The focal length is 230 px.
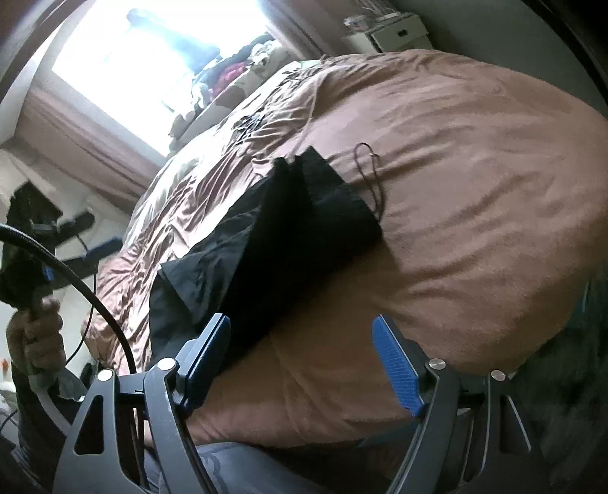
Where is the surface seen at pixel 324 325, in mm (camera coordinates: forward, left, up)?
(198, -20, -52)

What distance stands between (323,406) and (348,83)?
51.3cm

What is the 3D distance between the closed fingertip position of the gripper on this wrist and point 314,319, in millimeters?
79

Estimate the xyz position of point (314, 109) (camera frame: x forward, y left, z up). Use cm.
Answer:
(43.5, -3.0, 31.5)

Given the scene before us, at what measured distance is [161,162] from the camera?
1.44 m

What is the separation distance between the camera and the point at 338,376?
0.554 feet

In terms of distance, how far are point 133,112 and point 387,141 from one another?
2024mm

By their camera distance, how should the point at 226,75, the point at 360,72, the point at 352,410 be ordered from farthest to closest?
the point at 226,75
the point at 360,72
the point at 352,410

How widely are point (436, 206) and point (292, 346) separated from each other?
173 millimetres

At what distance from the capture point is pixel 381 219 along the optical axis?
21.3cm

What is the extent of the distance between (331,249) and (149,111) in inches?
86.69

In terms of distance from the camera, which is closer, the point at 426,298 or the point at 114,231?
the point at 426,298

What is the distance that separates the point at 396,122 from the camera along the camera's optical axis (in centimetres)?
25.5

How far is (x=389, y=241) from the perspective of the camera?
196 millimetres

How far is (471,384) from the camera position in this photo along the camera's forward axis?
6.3 cm

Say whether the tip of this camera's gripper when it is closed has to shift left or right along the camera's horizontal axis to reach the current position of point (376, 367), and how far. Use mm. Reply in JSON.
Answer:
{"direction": "right", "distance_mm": 52}

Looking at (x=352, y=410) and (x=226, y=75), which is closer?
(x=352, y=410)

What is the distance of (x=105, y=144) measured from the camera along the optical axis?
1173 millimetres

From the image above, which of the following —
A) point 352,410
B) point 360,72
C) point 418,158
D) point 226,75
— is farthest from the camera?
point 226,75

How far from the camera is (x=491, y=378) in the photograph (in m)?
0.06

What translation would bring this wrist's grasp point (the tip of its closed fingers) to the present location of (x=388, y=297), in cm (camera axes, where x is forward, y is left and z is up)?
(4.5, -6.5, 1.0)

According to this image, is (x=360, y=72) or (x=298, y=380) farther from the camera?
(x=360, y=72)

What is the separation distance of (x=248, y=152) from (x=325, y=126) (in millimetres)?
231

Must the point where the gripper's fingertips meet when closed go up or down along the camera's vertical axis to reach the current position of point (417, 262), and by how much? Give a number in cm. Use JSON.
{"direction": "up", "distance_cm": 3.6}

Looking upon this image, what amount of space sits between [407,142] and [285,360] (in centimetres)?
25.7

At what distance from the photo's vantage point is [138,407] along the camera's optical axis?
0.198ft

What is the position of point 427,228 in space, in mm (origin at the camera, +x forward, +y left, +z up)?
(177, -102, 27)
